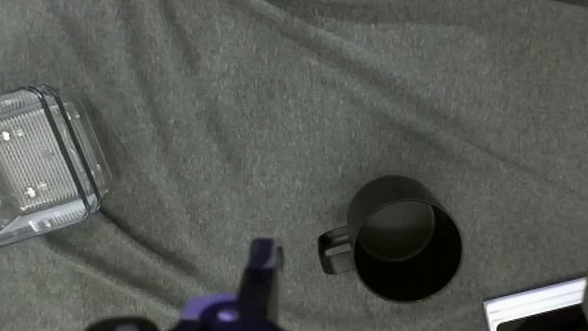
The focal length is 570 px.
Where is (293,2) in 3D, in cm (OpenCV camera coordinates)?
(0.0, -13.4, 48.5)

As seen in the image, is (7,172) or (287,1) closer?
(7,172)

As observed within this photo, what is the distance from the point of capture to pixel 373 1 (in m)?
0.481

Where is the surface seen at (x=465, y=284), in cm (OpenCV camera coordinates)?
(16.2, 11.3, 52.6)

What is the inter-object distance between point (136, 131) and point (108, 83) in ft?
0.150

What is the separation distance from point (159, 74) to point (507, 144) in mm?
309

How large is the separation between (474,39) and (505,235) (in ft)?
0.589

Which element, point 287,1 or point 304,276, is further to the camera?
point 304,276

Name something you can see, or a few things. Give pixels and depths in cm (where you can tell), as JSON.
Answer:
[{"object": "black mug", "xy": [408, 260], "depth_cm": 49.1}, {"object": "clear box", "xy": [32, 160]}]

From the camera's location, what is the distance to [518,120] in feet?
1.621

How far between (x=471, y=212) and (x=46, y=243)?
39.1 cm

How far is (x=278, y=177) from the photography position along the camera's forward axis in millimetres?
517

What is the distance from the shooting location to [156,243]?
53.5 centimetres

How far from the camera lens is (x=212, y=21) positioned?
0.493 metres

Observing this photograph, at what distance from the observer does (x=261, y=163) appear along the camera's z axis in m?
0.516

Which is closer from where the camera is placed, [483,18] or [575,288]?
[483,18]

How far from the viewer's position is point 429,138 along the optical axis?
501 mm

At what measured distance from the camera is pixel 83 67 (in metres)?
0.508
